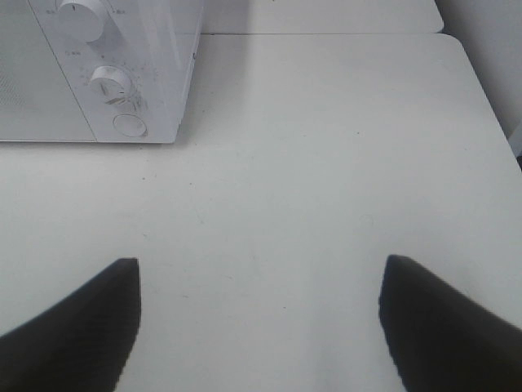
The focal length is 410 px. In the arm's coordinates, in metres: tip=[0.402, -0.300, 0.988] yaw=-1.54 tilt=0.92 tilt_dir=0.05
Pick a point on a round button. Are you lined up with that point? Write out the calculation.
Round button: at (131, 126)
Where the gripper would land if lowered straight down: (260, 383)
Offset right in the picture ≈ -0.144 m
Offset up in the picture ≈ 0.260 m
Picture right, in the arm's axes = (cos(yaw), sin(yaw)) = (cos(-1.54), sin(-1.54)) = (0.031, -1.000)
Picture up, in the arm's axes = (-sin(yaw), cos(yaw)) = (1.000, 0.031)
Move = offset right × picture right + offset up × picture up = -0.144 × (0.031, -1.000) + 0.260 × (1.000, 0.031) = (0.256, 0.152) m
New position = tip + move = (0.402, -0.300) + (0.256, 0.152) = (0.658, -0.148) m
Length of the move = √(0.256² + 0.152²) = 0.298 m
Lined up (within 0.02 m)? 0.298 ≥ 0.02, so no
